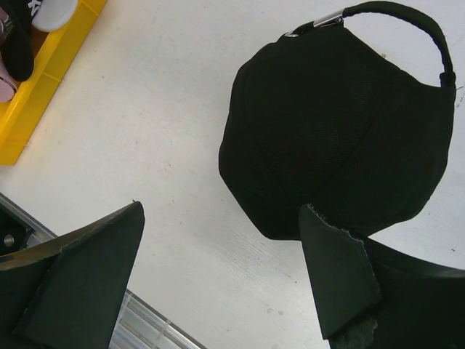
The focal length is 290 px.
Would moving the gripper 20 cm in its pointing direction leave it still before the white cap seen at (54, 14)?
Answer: yes
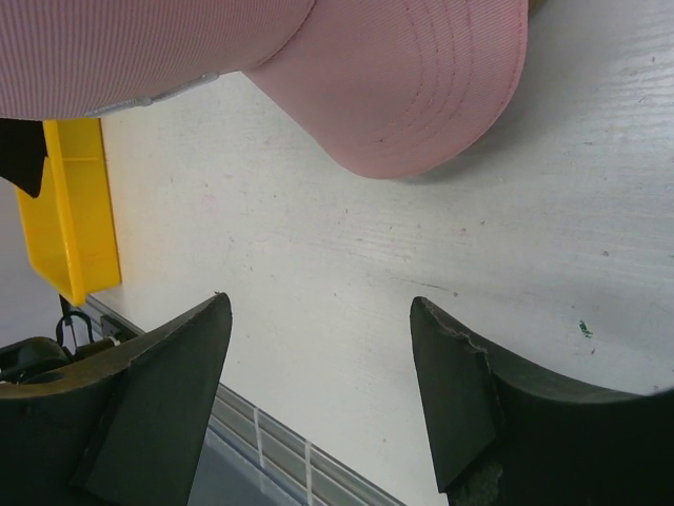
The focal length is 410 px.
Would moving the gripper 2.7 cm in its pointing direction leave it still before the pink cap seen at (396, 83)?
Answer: yes
